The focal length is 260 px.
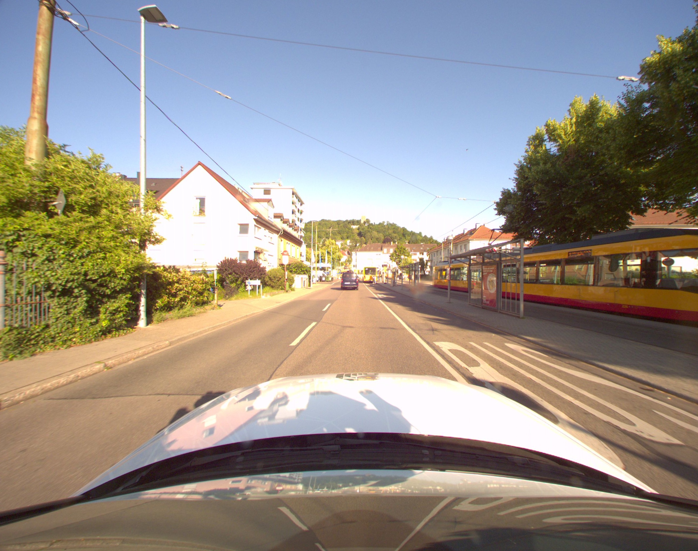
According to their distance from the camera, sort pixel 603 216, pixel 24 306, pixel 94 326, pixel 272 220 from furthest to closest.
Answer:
pixel 272 220
pixel 603 216
pixel 94 326
pixel 24 306

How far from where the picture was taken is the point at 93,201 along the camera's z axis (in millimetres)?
5960

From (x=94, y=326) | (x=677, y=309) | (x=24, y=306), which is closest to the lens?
(x=24, y=306)

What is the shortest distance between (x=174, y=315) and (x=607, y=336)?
12.2 meters

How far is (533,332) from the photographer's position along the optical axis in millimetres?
6839

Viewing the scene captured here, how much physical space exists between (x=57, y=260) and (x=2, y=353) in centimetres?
183

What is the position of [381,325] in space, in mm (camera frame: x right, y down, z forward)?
(852, 1585, 8189)

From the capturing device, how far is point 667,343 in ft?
20.1

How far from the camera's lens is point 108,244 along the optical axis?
6.31 meters

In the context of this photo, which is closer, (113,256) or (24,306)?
(24,306)

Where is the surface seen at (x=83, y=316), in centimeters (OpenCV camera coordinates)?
(-590, 91, 570)

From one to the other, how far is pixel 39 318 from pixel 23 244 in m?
1.47

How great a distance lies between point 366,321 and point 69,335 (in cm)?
728

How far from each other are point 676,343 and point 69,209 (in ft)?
45.6

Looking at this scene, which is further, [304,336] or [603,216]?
[603,216]

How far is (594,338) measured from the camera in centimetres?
611

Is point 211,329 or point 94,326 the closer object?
point 94,326

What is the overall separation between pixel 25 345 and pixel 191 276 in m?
4.67

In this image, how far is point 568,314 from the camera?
10.5m

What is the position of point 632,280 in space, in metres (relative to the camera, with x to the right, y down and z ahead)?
(10.83, 0.25, 10.14)

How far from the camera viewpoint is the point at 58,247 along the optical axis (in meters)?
5.29

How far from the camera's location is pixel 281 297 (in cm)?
1832

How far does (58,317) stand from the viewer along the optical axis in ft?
17.4
